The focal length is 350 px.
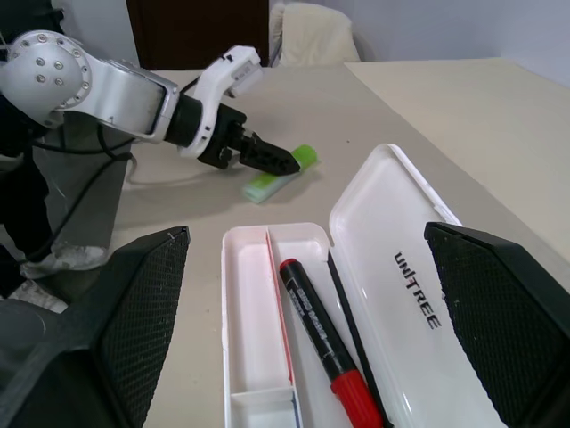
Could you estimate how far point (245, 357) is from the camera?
0.229 m

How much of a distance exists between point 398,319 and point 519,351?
15.3cm

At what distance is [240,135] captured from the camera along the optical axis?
13.19 inches

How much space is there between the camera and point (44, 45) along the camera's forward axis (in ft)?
0.784

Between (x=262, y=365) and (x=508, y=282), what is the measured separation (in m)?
0.187

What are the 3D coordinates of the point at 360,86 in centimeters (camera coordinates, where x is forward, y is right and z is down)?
(61.1, 13.7, -22.0)

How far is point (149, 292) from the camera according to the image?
7.2cm

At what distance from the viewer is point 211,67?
0.322 metres

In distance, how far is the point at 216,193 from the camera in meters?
0.363

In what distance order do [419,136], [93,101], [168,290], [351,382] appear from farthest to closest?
[419,136] > [93,101] > [351,382] > [168,290]

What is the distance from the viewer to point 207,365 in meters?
0.229

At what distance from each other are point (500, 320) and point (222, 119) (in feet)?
0.958

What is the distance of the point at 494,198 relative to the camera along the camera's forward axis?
0.378 m

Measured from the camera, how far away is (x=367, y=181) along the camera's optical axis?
25.2 cm

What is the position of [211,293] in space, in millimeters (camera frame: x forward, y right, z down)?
(271, -54, 62)

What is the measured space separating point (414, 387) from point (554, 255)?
22.1cm

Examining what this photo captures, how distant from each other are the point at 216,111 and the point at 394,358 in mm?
243

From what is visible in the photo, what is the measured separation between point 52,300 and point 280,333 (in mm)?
1064

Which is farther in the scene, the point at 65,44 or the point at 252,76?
the point at 252,76

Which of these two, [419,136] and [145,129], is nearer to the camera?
[145,129]

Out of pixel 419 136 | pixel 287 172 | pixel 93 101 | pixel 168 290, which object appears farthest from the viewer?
pixel 419 136

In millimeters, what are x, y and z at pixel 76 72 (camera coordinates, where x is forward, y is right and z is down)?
(252, -148, -102)

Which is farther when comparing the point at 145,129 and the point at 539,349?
the point at 145,129
